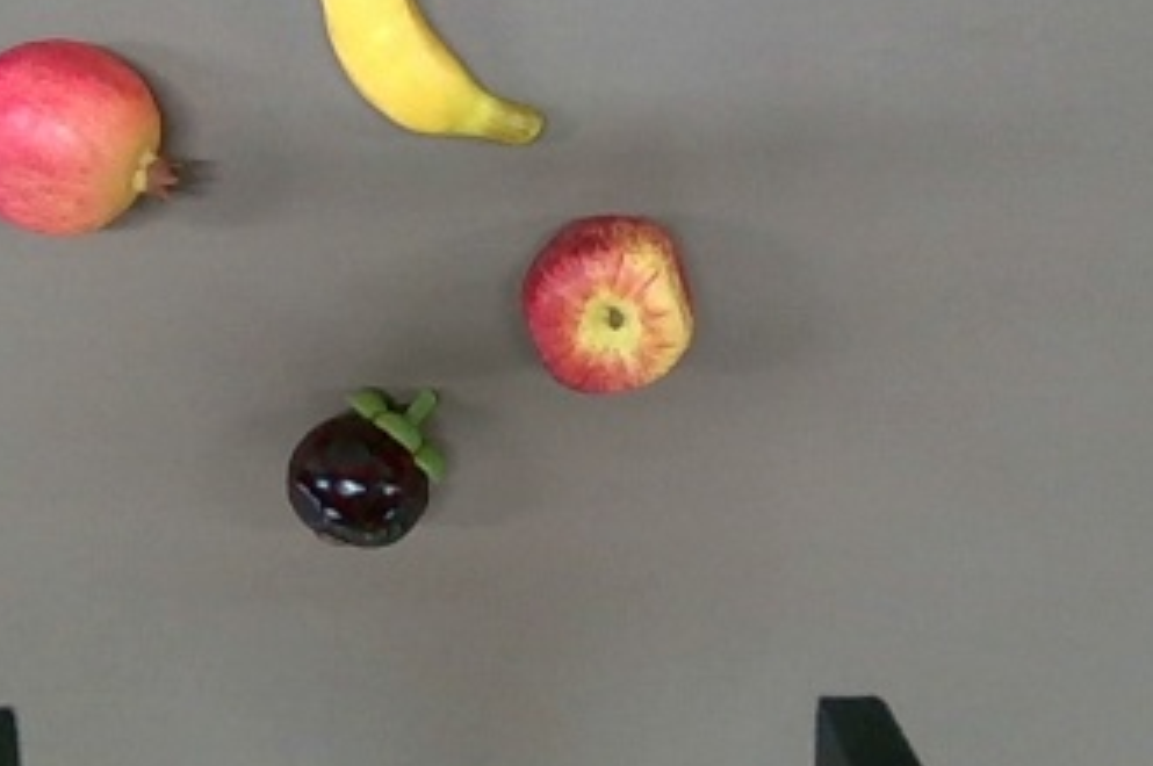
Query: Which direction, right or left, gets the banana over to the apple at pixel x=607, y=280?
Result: right
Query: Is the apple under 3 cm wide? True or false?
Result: false
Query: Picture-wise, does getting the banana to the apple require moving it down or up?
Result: down
